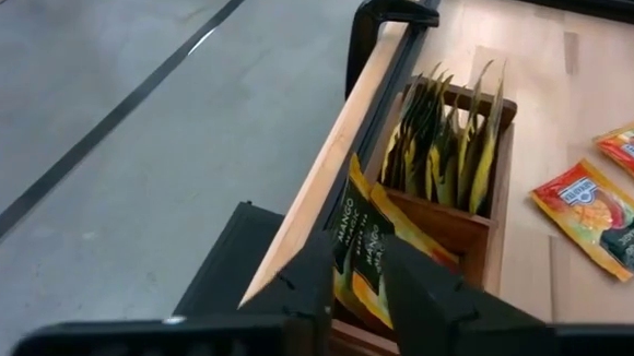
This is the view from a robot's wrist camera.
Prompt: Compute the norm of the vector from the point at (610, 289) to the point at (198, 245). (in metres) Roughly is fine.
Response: 1.09 metres

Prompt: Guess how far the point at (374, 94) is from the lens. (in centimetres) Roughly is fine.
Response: 30 centimetres

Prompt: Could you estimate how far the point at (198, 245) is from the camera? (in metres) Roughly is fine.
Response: 1.14 metres

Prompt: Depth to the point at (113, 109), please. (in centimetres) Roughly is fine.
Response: 150 centimetres

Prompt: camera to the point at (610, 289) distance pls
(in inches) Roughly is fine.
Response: 8 inches

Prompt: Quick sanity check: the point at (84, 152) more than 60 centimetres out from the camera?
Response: Yes

